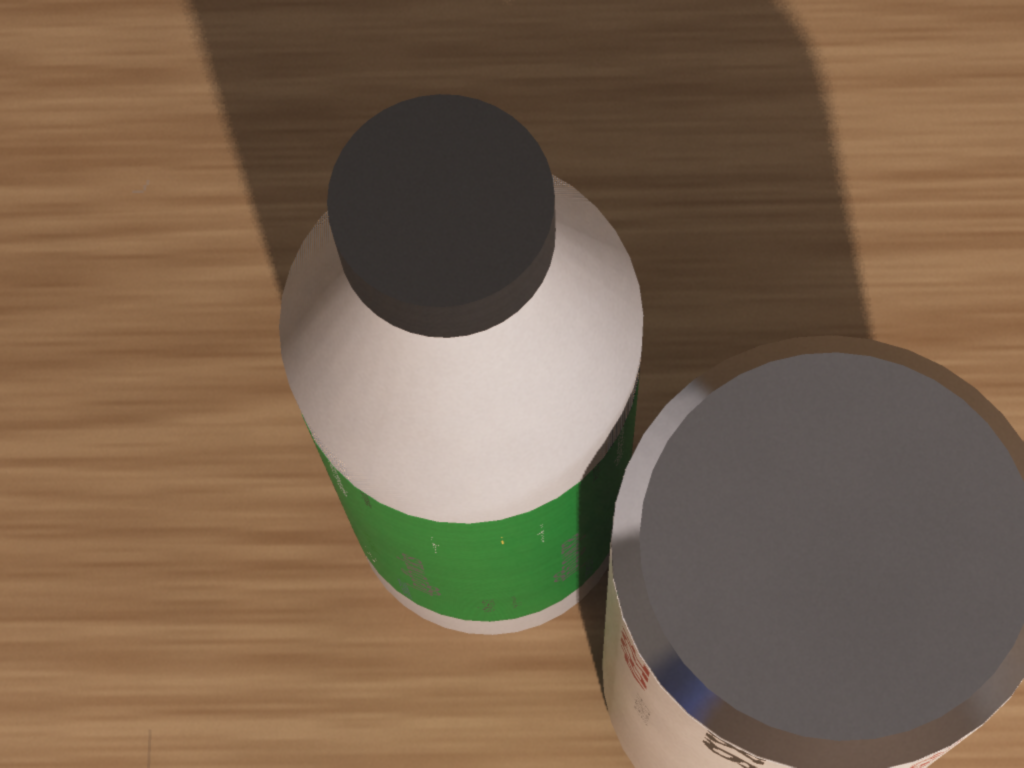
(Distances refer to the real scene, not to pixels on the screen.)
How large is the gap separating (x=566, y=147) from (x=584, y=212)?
0.464ft

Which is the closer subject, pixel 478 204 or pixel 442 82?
pixel 478 204

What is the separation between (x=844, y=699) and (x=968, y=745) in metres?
0.128

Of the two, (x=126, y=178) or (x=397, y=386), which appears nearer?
(x=397, y=386)

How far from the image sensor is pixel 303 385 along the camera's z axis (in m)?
0.326

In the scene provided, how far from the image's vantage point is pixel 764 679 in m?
0.310

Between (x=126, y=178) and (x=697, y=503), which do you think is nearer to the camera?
(x=697, y=503)

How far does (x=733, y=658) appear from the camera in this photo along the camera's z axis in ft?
1.021

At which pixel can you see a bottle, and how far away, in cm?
(466, 364), 30.2 cm

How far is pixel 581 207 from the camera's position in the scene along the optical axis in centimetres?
32.8

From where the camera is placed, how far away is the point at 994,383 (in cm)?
44.8

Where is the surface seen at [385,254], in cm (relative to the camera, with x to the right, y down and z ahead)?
(-1.7, -1.7, 28.2)

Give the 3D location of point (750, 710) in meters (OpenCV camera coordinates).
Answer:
(0.034, 0.047, 0.309)

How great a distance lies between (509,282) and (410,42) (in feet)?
0.673

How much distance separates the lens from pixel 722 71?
1.544 feet

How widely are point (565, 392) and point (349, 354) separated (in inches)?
1.26

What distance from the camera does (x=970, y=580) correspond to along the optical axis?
0.313m

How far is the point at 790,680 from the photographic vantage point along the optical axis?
0.310 metres
